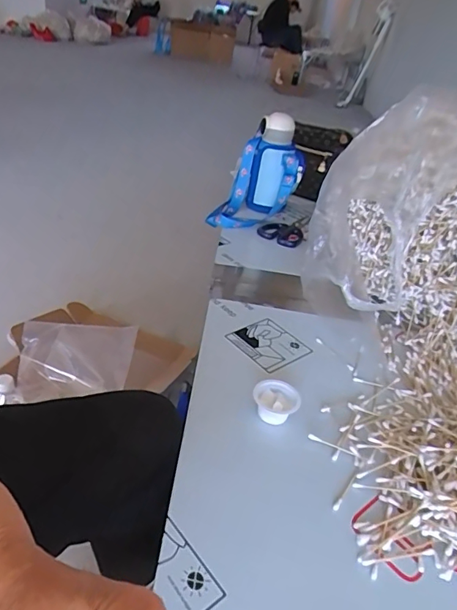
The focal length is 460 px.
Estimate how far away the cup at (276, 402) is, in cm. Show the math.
Edges: (253, 399), (301, 399)
Real size ≈ 5.7 cm
Size in pixels = 301 - 253 = 48 px
Depth = focal length × real size / size in pixels = 460 × 5.7 / 48 = 54.6 cm
